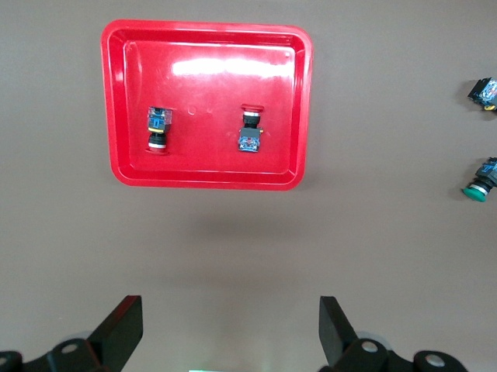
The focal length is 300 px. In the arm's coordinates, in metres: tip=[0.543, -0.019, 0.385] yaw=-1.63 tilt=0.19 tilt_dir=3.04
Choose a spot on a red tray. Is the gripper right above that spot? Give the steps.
Red tray: at (196, 69)
Going straight down, the gripper lands at: (246, 164)
Offset right in the picture ≈ -0.081 m
Offset up in the picture ≈ 0.163 m
Picture right, in the arm's axes = (cos(yaw), sin(yaw)) = (cos(-1.63), sin(-1.63)) = (-0.059, -0.998)
Picture up, in the arm's axes = (-sin(yaw), cos(yaw)) = (0.998, -0.059)
Move = offset right · picture right + offset up · picture up = -0.081 · (-0.059, -0.998) + 0.163 · (0.998, -0.059) = (0.167, 0.071) m
Target = tip + move = (0.543, -0.019) + (0.167, 0.071) = (0.710, 0.052) m
Length of the move = √(0.167² + 0.071²) = 0.181 m
Lined up (within 0.02 m)? 0.181 ≥ 0.02, so no
